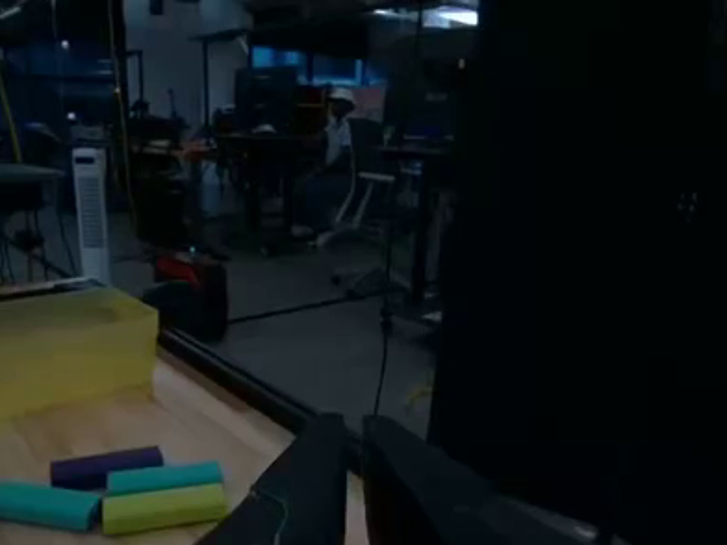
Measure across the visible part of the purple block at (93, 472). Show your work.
Real size ≈ 7.4 cm
Endpoints: (51, 479), (162, 461)
Apparent size = sqrt((162 - 51)^2 + (479 - 461)^2) = 112 px
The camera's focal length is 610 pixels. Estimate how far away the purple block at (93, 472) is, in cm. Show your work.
Distance = focal length * real size / apparent size = 610 * 7.4 / 112 = 40.3 cm
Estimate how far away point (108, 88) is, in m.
4.625
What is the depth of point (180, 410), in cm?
52.6
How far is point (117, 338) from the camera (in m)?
0.539
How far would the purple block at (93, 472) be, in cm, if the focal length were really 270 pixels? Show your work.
Distance = focal length * real size / apparent size = 270 * 7.4 / 112 = 17.8 cm
